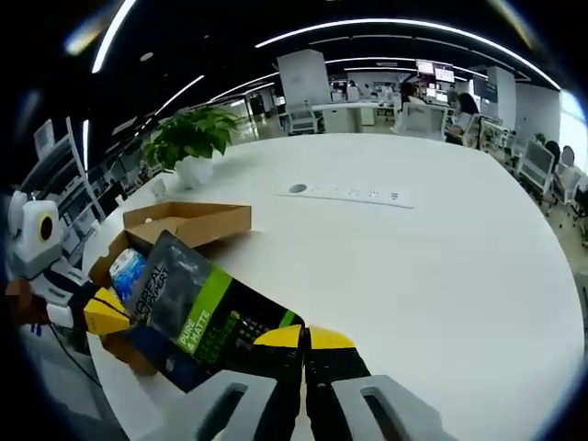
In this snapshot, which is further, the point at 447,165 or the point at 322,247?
the point at 447,165

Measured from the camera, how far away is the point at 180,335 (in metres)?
0.113

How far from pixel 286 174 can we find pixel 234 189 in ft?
0.501

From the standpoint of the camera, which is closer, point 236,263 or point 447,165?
point 236,263

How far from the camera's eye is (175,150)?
462 millimetres

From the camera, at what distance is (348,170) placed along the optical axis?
0.474 m

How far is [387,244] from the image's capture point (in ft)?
0.851

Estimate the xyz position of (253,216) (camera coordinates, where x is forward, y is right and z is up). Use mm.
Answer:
(384, -102, 40)

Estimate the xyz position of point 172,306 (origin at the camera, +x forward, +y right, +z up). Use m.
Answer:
(0.121, -0.104, -0.056)

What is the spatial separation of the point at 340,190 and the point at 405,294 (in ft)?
0.863

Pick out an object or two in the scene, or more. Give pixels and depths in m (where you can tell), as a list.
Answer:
- potted plant (191, 138): 0.510 m
- box (188, 220)
- wide white table (413, 266): 0.221 m

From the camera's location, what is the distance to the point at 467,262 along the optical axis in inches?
7.84

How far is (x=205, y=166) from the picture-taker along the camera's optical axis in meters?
0.627

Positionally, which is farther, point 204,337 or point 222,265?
point 222,265

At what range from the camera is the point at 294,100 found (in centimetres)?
427.7

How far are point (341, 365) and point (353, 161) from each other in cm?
54.2

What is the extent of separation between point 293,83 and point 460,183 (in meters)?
5.416

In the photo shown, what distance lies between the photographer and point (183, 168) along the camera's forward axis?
1.876ft
